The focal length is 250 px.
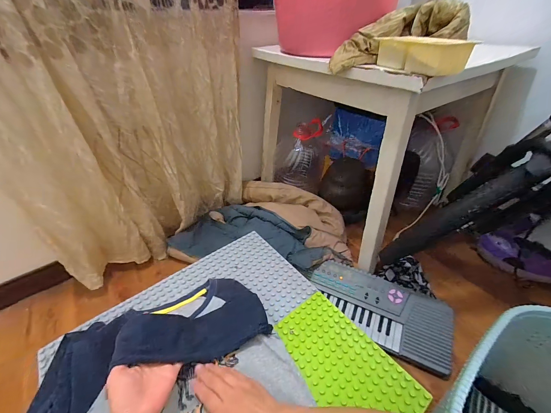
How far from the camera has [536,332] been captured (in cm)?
52.8

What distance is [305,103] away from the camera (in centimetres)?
101.3

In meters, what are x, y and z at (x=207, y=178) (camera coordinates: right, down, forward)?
(-0.290, -0.117, 1.055)

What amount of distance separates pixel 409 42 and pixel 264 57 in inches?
20.19

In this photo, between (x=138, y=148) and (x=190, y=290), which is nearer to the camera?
(x=190, y=290)

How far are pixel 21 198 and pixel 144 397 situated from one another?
634 mm

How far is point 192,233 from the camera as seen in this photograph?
3.318 feet

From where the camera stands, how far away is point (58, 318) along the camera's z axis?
834mm

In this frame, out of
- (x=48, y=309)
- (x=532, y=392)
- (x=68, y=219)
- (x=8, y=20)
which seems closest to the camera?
(x=8, y=20)

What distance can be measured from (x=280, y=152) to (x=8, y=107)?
0.867 metres

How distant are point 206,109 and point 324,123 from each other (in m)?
0.557

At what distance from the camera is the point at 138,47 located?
635 millimetres

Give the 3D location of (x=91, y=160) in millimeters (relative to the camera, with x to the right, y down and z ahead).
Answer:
(-517, -128, 698)

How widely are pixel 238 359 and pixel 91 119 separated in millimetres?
694

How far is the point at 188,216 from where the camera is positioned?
3.354ft

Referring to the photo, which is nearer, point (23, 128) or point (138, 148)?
point (23, 128)

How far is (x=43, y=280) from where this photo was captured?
0.952 m

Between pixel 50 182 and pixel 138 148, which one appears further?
pixel 138 148

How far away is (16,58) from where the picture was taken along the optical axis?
532mm

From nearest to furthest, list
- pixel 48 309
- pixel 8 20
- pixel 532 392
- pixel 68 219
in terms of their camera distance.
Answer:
pixel 8 20
pixel 532 392
pixel 68 219
pixel 48 309

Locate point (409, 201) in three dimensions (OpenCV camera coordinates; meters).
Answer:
(0.622, -0.023, 1.154)

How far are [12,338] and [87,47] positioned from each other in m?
0.899

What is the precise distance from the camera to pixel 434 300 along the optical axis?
0.786 metres
